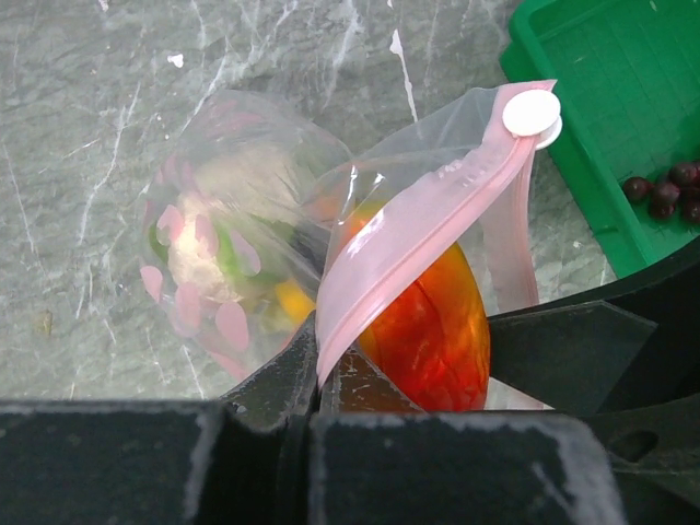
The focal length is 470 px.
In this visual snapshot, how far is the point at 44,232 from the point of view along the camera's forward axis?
1.157ft

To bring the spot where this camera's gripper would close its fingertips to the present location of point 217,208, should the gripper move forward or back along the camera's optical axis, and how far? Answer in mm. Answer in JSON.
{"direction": "forward", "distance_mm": 119}

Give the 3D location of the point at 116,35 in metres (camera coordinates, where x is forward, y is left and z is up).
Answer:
(0.366, 0.182, 0.177)

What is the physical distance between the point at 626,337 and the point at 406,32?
1.064 ft

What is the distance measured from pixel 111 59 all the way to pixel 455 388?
365 mm

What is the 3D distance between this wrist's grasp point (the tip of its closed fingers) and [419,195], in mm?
50

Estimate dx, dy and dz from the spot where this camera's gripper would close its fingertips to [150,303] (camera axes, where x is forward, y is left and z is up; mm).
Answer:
(210, 146, -13)

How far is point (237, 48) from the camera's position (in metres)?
0.38

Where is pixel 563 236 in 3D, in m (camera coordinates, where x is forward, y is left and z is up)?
(0.403, -0.183, 0.022)

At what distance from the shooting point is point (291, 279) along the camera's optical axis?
24.8 centimetres

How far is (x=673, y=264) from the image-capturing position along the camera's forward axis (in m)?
0.15

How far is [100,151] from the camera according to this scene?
36.0 cm

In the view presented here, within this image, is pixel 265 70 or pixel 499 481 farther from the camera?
pixel 265 70

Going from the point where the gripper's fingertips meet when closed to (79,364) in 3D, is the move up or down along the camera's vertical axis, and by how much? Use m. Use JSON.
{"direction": "down", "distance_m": 0.058}

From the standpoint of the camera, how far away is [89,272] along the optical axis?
35.5 centimetres

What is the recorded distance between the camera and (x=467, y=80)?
1.309 ft

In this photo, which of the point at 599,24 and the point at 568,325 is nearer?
the point at 568,325

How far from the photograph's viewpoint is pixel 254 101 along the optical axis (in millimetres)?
369

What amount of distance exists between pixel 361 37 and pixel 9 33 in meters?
0.27

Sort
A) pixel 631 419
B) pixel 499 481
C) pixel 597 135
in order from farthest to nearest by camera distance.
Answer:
1. pixel 597 135
2. pixel 631 419
3. pixel 499 481

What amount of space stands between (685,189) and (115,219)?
45.8 cm

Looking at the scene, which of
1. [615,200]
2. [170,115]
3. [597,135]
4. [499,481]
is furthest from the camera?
[597,135]

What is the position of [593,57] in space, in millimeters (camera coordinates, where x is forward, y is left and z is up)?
(412, -214, 180)

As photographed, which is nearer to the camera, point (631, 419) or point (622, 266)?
point (631, 419)

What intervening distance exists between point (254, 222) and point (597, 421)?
0.651 feet

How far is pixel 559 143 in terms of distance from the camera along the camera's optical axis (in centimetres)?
37.9

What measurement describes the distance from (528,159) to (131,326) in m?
0.32
